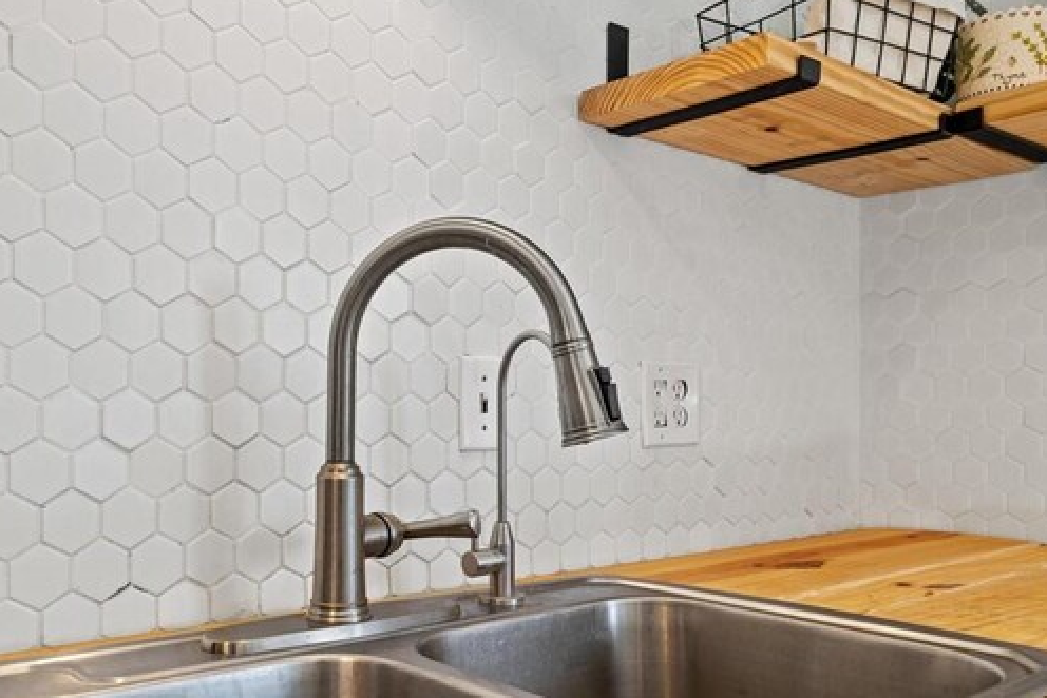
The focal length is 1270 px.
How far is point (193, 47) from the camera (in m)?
1.169
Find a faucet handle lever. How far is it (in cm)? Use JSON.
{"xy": [414, 530], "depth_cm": 116.6}
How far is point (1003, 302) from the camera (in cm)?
174.0
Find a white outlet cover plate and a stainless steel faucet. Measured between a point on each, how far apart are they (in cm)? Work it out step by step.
White outlet cover plate: pixel (478, 403), depth ≈ 135.6 cm
Stainless steel faucet: pixel (340, 467), depth ≈ 113.3 cm
Gap across the image ≈ 13.9 cm
Depth gap = 135.6 − 113.3 = 22.3 cm
Straight-line distance = √(gap across the image² + depth gap²) = √(13.9² + 22.3²) = 26.3 cm
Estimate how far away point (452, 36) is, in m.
1.352
